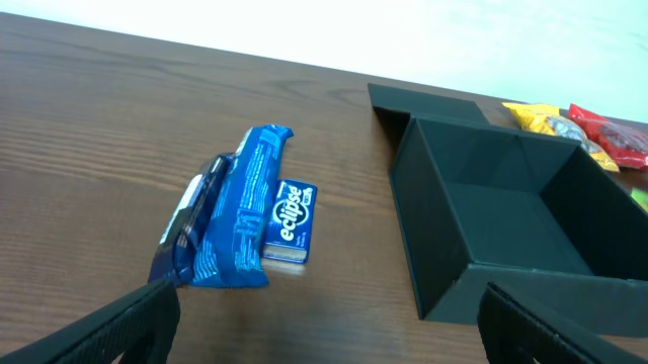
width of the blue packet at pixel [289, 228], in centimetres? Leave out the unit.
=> 3.5
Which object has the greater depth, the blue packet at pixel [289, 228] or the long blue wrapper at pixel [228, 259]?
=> blue packet
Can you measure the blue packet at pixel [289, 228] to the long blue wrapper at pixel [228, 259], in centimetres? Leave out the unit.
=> 6.0
